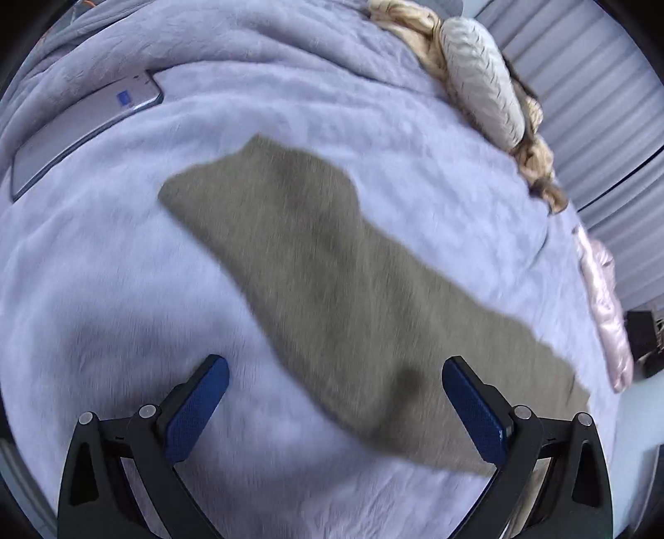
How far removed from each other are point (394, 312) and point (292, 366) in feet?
0.201

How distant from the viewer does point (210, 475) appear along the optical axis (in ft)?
0.230

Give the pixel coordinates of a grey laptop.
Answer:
[83, 129]

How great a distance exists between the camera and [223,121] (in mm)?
130

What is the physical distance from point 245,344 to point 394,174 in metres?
0.167

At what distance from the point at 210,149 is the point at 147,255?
0.075 metres

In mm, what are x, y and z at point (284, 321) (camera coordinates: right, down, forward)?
(-21, 16, 107)

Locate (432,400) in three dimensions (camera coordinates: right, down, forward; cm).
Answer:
(5.3, 6.3, 12.2)

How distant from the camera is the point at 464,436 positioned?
121mm

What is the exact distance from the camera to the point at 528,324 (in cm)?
19.6

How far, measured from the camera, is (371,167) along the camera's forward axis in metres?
0.177

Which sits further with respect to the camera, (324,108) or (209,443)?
(324,108)

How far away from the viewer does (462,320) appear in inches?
6.15

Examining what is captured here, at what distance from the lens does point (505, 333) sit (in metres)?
0.175

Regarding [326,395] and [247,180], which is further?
[247,180]

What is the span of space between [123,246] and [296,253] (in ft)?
0.275

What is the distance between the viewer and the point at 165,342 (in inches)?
3.24
